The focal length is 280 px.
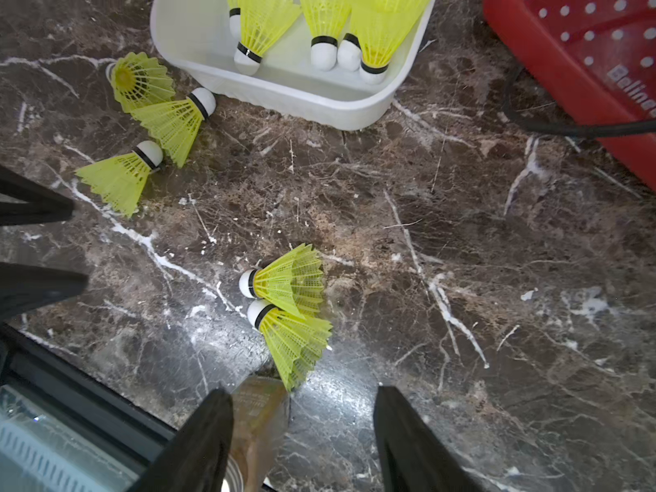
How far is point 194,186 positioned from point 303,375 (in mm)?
221

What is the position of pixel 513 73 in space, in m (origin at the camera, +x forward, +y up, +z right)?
(0.263, 0.145, 0.166)

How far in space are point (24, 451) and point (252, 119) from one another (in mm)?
458

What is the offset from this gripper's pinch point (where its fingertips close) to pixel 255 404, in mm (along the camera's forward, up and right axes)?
(128, -71, -53)

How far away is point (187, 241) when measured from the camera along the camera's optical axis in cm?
29.7

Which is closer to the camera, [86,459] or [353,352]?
[353,352]

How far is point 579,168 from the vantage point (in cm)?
26.0

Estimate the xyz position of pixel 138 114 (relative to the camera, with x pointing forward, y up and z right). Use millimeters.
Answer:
(249, 118, -183)

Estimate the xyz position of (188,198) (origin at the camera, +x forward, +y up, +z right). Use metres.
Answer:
(0.300, 0.051, -0.160)

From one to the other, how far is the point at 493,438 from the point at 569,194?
20.9cm

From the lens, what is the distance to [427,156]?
0.899 ft

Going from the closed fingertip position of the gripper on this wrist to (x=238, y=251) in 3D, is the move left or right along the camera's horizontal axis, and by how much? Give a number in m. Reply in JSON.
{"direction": "left", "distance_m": 0.090}

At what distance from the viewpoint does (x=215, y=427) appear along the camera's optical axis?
76 mm

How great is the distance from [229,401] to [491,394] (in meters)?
0.251

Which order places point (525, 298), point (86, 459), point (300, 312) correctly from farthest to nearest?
1. point (86, 459)
2. point (525, 298)
3. point (300, 312)

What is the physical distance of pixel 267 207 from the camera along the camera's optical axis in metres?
0.289

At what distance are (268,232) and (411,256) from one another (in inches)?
5.69

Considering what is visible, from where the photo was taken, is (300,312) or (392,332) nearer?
(300,312)

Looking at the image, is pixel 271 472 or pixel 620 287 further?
pixel 271 472

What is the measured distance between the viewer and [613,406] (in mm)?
246

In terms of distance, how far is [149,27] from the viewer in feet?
1.047

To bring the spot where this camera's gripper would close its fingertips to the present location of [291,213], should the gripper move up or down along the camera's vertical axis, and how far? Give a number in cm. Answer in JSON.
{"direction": "up", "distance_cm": 8.2}

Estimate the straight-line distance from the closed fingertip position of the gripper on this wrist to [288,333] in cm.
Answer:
14.1

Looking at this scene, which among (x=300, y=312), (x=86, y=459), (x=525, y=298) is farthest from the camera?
(x=86, y=459)

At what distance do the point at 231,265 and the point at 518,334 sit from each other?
0.276 meters

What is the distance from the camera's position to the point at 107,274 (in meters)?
0.306

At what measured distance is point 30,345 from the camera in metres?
0.311
